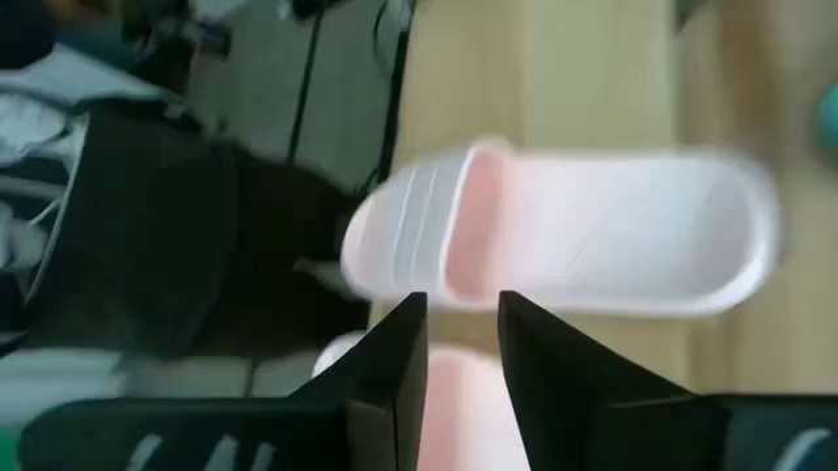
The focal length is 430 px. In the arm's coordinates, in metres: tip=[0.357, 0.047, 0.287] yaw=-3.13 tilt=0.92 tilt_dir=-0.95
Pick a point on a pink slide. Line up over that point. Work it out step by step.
Pink slide: pixel (612, 230)
Where the gripper would land: (612, 349)
Error right in the picture ≈ 0.008 m
Error up in the picture ≈ 0.064 m
Picture right, in the arm's axes = (cos(yaw), sin(yaw)) = (cos(-3.13), sin(-3.13)) = (-1.000, -0.012)
Picture up, in the arm's axes = (-sin(yaw), cos(yaw)) = (0.012, -1.000)
Move = error right × picture right + error up × picture up = 0.008 × (-1.000, -0.012) + 0.064 × (0.012, -1.000) = (-0.007, -0.064) m
New position = tip + move = (0.357, 0.047) + (-0.007, -0.064) = (0.350, -0.017) m
Distance to move = √((-0.007)² + (-0.064)²) = 0.064 m
Lined up to begin with (within 0.02 m)? 0.064 ≥ 0.02, so no
